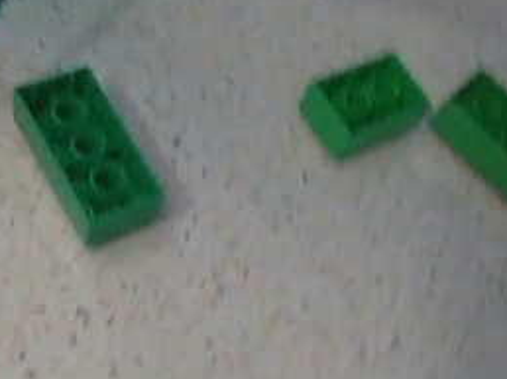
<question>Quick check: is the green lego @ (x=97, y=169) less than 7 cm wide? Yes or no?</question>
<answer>yes</answer>
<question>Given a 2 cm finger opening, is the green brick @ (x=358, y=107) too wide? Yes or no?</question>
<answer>yes</answer>
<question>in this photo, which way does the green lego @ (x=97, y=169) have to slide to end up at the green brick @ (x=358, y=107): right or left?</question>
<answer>right</answer>
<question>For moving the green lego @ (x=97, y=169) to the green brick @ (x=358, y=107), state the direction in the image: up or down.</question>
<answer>up</answer>
